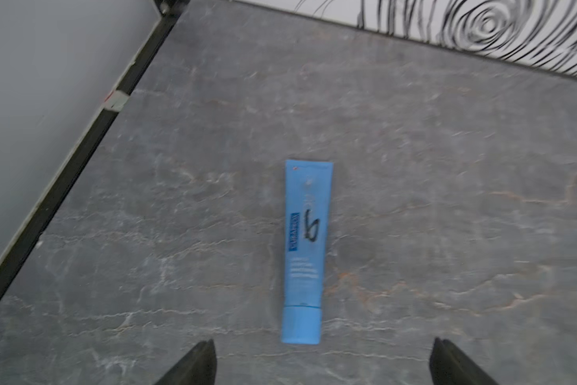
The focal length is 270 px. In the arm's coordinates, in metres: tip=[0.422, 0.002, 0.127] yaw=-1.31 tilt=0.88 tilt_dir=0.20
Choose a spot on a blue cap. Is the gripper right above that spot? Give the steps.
Blue cap: at (302, 319)
Going straight down, the gripper lands at: (312, 339)
Offset right in the picture: about -0.007 m
Offset up in the picture: about 0.012 m
Picture right, in the arm's axes = (cos(yaw), sin(yaw)) = (cos(-1.31), sin(-1.31)) = (0.258, -0.966)
Picture up, in the arm's axes = (-sin(yaw), cos(yaw)) = (0.966, 0.258)
Move = offset right * picture right + offset up * picture up = -0.007 * (0.258, -0.966) + 0.012 * (0.966, 0.258) = (0.010, 0.010) m
New position = tip + move = (0.422, 0.002) + (0.010, 0.010) = (0.432, 0.012) m
Distance to move = sqrt(0.010^2 + 0.010^2) = 0.014 m
Lined up (within 0.02 m)? 0.014 < 0.02, so yes
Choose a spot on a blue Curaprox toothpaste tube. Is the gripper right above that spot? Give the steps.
Blue Curaprox toothpaste tube: at (307, 174)
Going straight down, the gripper lands at: (312, 339)
Offset right in the picture: about -0.006 m
Offset up in the picture: about 0.130 m
Picture right, in the arm's axes = (cos(yaw), sin(yaw)) = (cos(-1.31), sin(-1.31)) = (0.258, -0.966)
Picture up, in the arm's axes = (-sin(yaw), cos(yaw)) = (0.966, 0.258)
Move = offset right * picture right + offset up * picture up = -0.006 * (0.258, -0.966) + 0.130 * (0.966, 0.258) = (0.124, 0.039) m
New position = tip + move = (0.422, 0.002) + (0.124, 0.039) = (0.546, 0.041) m
Distance to move = sqrt(0.124^2 + 0.039^2) = 0.130 m
Lined up (within 0.02 m)? 0.130 >= 0.02, so no
